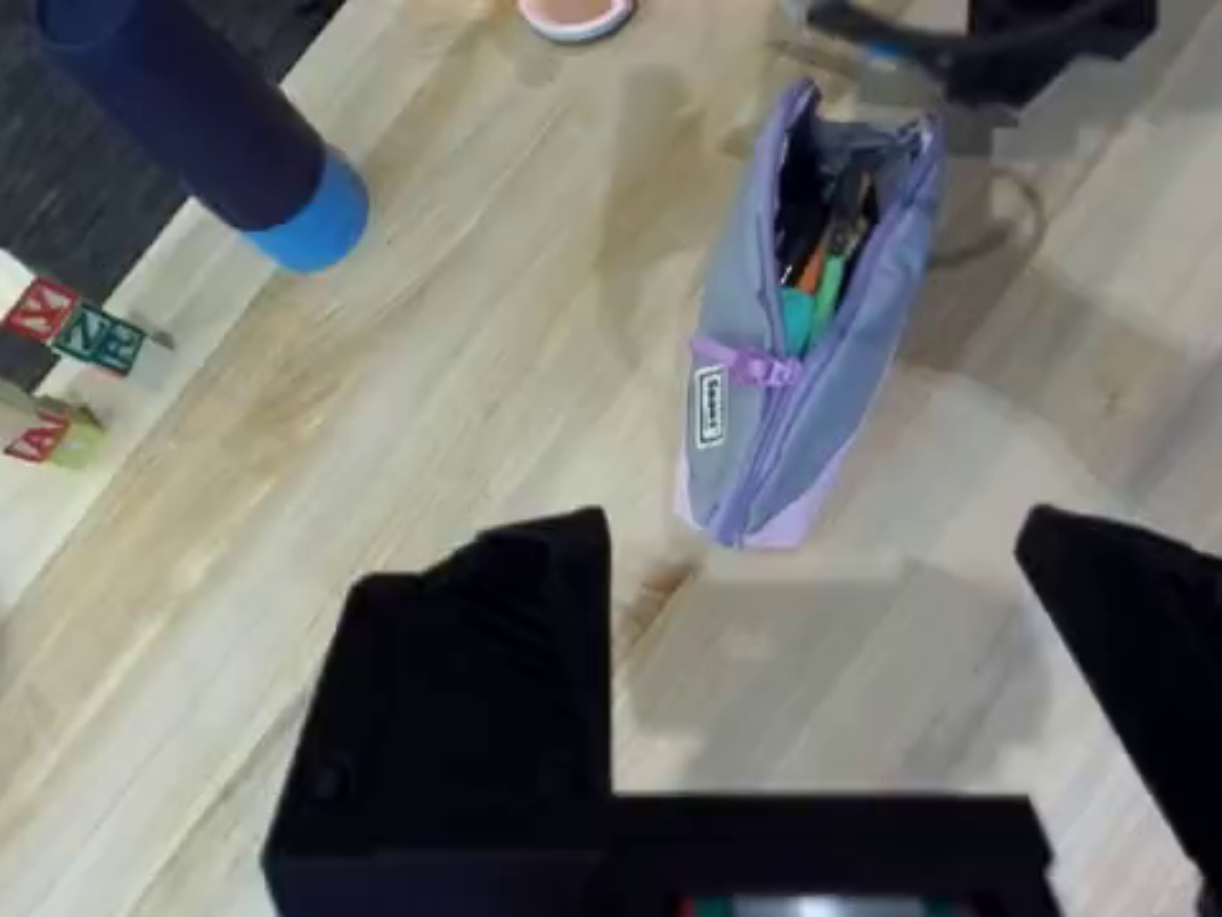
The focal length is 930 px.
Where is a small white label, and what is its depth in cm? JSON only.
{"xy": [709, 378], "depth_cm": 44.9}
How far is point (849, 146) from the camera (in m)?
0.478
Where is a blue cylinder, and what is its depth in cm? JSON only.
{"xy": [161, 72], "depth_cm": 41.4}
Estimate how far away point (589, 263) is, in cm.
53.6
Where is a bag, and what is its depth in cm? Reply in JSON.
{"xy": [782, 373], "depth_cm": 40.2}
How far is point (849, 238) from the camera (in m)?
0.474
